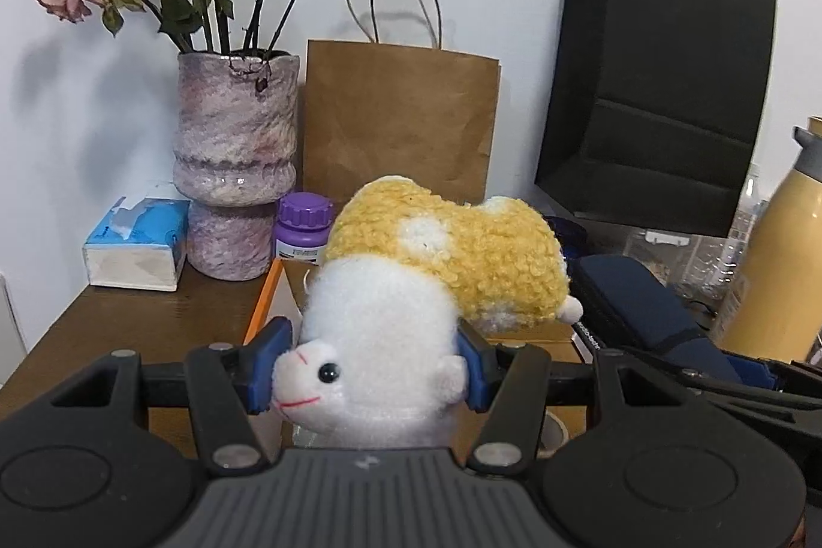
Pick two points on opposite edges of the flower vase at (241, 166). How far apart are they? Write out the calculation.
Actual size ≈ 12.3 cm
Endpoints: (174, 165), (294, 168)
Size in the image = sqrt((294 - 174)^2 + (168 - 165)^2) = 120 px
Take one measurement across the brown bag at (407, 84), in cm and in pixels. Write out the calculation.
Actual size ≈ 20.1 cm
Endpoints: (305, 82), (497, 87)
Size in the image = sqrt((497 - 305)^2 + (87 - 82)^2) = 192 px
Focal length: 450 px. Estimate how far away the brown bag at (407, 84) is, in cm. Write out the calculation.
Distance = focal length * actual size / size in the image = 450 * 20.1 / 192 = 47.1 cm
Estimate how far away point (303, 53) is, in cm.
48.1
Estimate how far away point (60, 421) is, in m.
0.06
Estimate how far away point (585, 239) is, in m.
0.51
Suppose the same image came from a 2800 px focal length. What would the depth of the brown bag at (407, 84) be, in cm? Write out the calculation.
Distance = focal length * actual size / size in the image = 2800 * 20.1 / 192 = 293.1 cm
